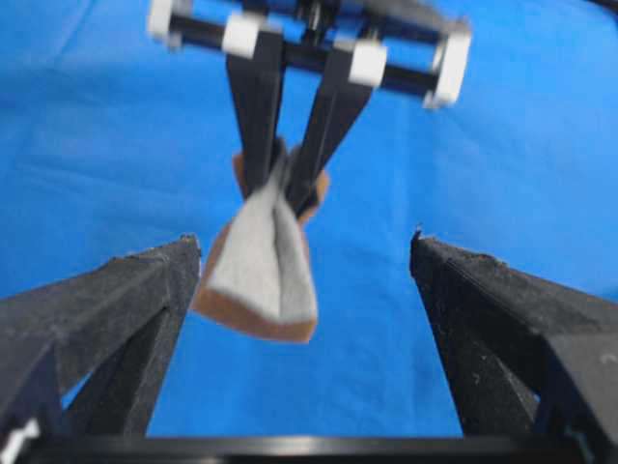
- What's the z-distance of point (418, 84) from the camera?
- 24.1 cm
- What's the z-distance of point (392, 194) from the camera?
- 42.8 cm
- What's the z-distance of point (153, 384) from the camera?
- 13.4 cm
